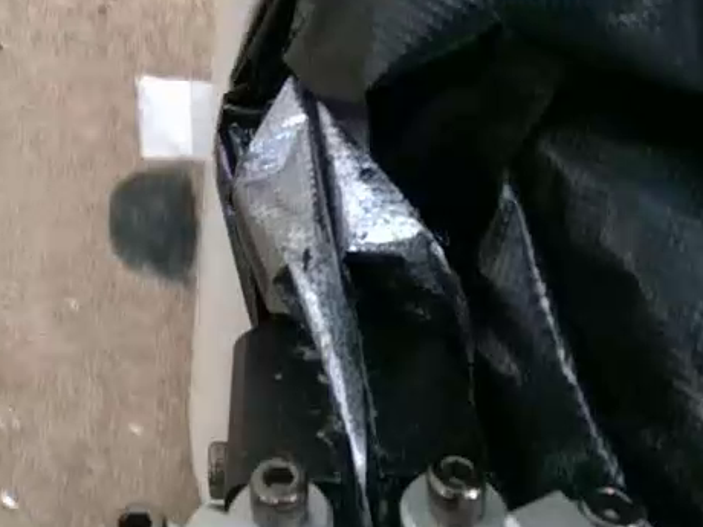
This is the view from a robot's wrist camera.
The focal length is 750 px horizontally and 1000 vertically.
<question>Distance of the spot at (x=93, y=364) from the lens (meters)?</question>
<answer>The depth is 0.37 m.</answer>
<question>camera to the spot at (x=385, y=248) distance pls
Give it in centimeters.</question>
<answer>13 cm, roughly.</answer>
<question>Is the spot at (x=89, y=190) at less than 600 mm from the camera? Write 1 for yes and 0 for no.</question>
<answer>1</answer>
